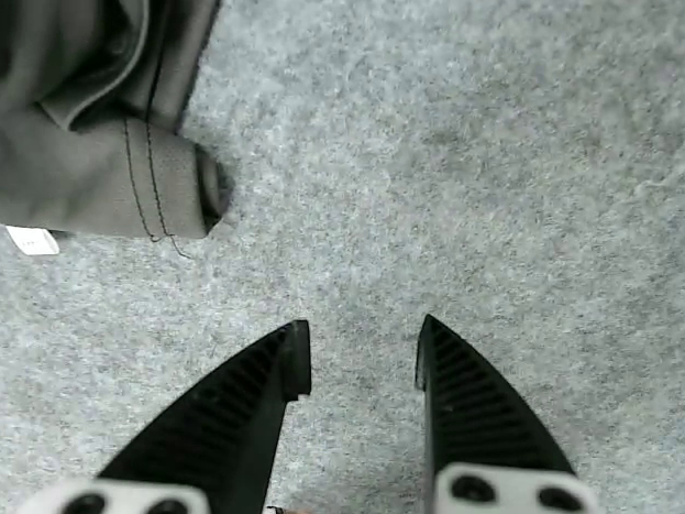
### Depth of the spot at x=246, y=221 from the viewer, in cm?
18 cm.

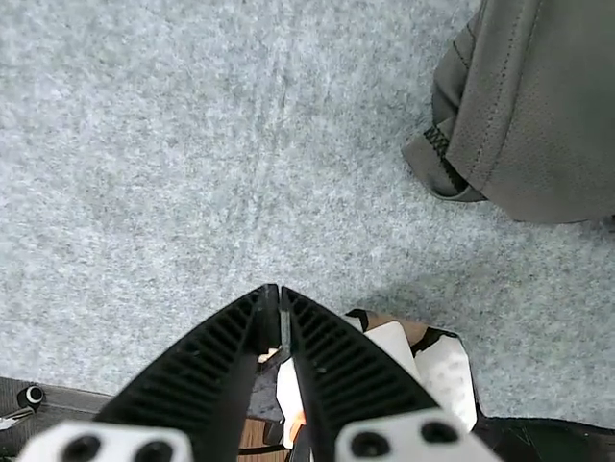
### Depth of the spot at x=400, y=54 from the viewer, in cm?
17 cm.

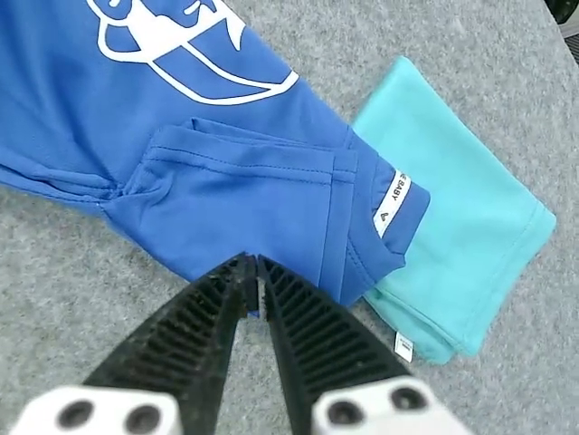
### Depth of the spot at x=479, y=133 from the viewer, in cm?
33 cm.

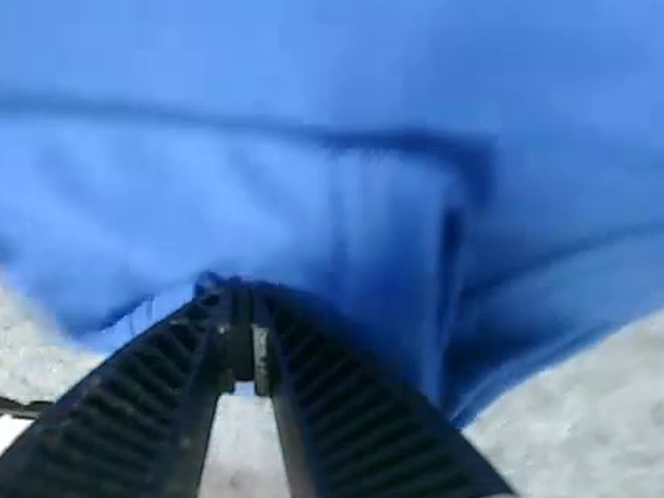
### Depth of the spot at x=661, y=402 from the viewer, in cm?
18 cm.

